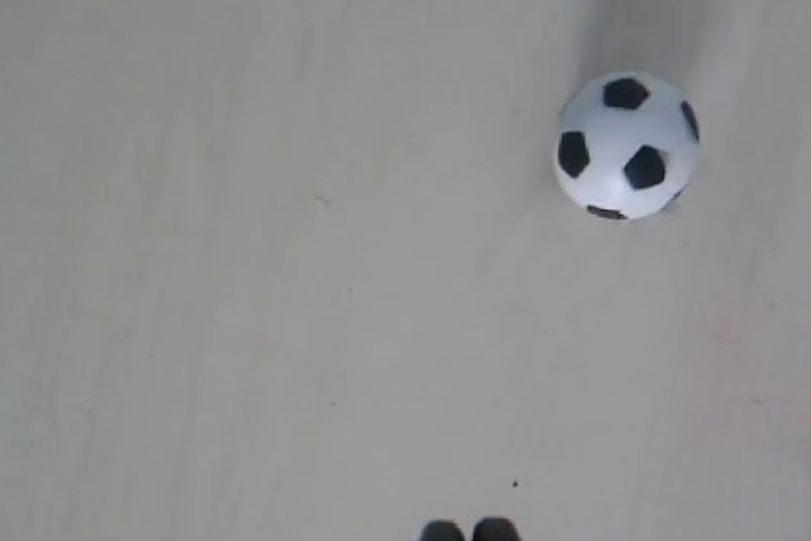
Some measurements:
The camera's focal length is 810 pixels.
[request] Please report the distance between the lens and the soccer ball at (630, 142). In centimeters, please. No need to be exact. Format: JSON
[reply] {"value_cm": 18}
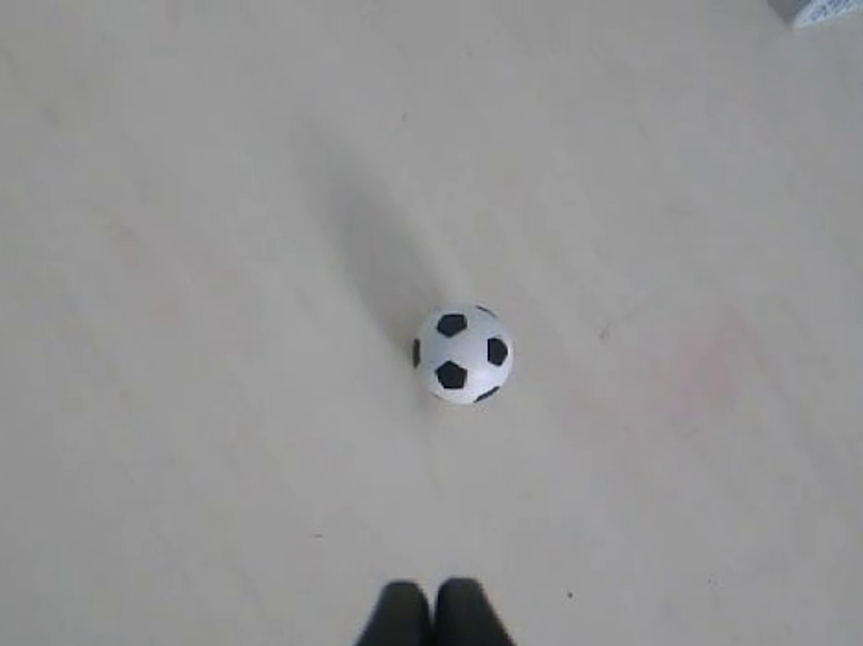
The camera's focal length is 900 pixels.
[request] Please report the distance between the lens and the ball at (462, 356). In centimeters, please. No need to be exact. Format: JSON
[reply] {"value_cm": 30}
